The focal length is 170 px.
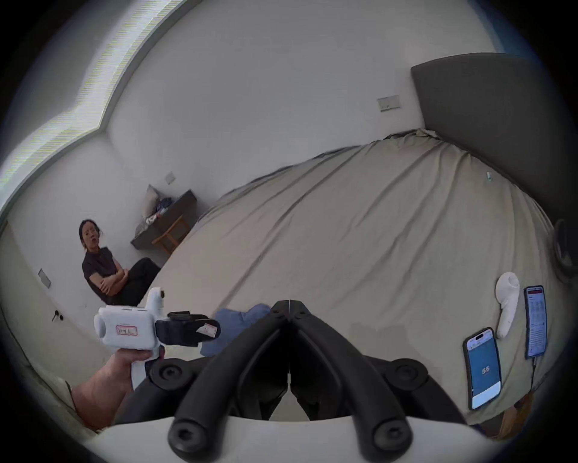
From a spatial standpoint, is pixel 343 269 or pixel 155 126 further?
pixel 155 126

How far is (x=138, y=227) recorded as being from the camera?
1414 mm

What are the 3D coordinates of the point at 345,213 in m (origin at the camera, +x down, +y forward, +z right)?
(-0.063, 0.573, 0.197)

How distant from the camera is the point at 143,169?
1.494 metres

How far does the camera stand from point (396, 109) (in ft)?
2.822

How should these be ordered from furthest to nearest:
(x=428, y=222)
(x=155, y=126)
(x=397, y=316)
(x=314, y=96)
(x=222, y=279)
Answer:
(x=155, y=126)
(x=314, y=96)
(x=222, y=279)
(x=428, y=222)
(x=397, y=316)

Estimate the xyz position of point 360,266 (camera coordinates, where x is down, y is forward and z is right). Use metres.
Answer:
(0.087, 0.396, 0.178)

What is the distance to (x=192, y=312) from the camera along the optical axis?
521 mm

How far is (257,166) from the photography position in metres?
1.374

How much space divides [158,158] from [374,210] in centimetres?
205.2

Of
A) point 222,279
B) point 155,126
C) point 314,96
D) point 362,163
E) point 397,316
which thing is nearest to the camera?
point 397,316

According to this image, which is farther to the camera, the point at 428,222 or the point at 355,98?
the point at 355,98

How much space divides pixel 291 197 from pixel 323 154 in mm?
598

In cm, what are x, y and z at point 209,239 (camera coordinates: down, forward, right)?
(4.5, 92.7, -46.2)

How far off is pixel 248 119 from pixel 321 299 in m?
1.321

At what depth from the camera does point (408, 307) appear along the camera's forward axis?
0.267m

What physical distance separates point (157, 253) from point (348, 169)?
7.988 ft

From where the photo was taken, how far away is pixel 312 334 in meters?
0.070

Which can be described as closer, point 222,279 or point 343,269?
point 343,269

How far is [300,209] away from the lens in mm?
725

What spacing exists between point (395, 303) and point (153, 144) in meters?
2.214

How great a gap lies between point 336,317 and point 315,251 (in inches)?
8.50

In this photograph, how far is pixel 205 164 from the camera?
1.415m
